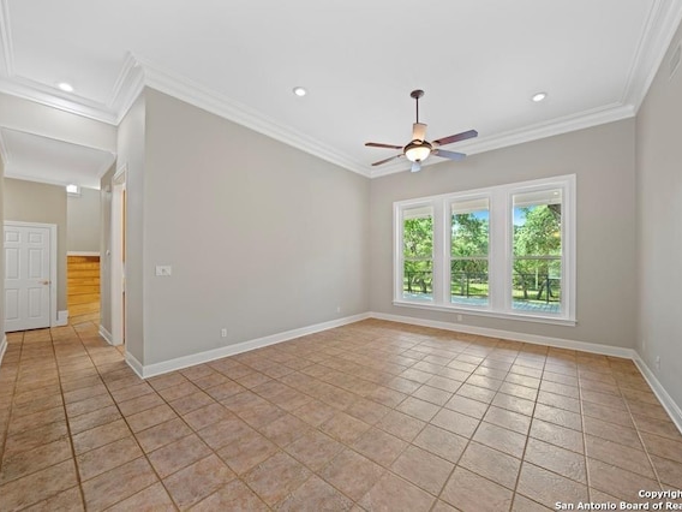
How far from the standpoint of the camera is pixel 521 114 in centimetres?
428

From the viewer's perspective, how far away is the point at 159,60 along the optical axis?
3112mm

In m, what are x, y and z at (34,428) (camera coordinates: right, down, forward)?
(-2.36, 1.33, 2.24)

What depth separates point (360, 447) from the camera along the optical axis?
2077 millimetres

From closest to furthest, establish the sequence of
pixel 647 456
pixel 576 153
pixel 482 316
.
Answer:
pixel 647 456 < pixel 576 153 < pixel 482 316

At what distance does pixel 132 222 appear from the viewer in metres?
3.48

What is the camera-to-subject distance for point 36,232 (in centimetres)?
547

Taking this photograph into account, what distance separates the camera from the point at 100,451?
199cm

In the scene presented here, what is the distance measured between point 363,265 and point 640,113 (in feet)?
15.2

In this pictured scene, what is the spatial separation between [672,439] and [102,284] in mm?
6883

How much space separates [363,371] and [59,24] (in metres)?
4.47

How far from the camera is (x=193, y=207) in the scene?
360 cm

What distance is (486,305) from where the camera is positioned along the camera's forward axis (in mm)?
5198

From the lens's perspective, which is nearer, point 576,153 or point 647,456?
point 647,456

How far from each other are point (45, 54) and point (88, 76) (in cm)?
39

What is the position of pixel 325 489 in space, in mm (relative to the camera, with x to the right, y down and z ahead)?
(-87, 1324, 1694)

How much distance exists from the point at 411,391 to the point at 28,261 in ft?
22.8

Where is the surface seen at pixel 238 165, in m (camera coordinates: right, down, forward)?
(-1.41, -1.24, 4.07)

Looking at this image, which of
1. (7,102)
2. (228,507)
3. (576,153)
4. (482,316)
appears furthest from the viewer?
(482,316)

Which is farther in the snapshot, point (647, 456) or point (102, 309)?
point (102, 309)

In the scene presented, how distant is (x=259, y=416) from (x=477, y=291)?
4.26 metres

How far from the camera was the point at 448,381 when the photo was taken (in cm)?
321

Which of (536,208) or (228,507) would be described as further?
(536,208)
